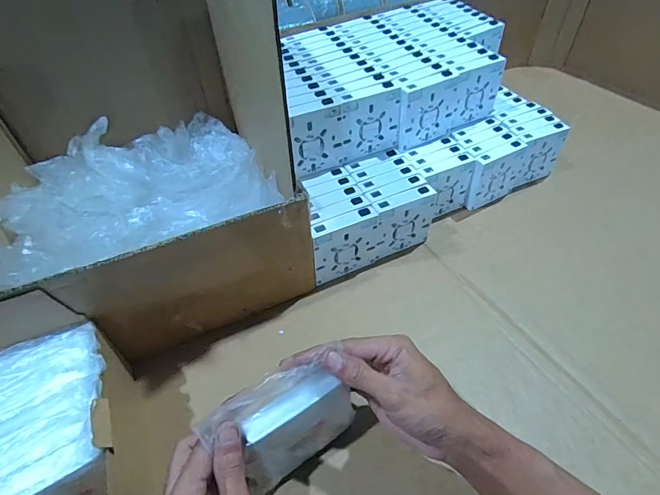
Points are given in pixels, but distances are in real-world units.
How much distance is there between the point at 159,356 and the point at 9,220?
0.204 meters

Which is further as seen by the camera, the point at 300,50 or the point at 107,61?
the point at 300,50

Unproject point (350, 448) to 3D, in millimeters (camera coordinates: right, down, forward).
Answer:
(19, 189, 376)

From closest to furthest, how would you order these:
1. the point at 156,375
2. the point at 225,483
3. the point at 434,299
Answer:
1. the point at 225,483
2. the point at 156,375
3. the point at 434,299

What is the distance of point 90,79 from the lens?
0.524 metres

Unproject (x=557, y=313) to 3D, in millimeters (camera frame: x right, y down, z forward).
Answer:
(267, 78, 462)

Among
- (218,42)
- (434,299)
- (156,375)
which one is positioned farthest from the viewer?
(218,42)

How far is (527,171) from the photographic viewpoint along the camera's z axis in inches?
24.07

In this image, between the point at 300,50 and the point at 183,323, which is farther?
the point at 300,50

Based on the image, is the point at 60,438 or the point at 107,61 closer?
the point at 60,438

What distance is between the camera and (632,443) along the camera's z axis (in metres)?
0.368

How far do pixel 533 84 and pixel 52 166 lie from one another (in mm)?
901

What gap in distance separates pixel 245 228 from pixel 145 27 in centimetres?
32.3

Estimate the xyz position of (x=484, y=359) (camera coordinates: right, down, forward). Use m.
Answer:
(0.171, 0.123, 0.438)

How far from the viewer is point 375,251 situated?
1.712ft

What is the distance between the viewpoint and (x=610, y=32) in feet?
2.620

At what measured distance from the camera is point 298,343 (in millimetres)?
452

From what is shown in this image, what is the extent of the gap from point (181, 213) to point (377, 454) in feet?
1.100

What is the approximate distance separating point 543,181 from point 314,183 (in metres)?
0.383

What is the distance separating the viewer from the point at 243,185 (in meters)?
0.490

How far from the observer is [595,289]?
0.483 meters

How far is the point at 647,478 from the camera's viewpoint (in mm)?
348

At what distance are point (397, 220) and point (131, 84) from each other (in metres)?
0.400
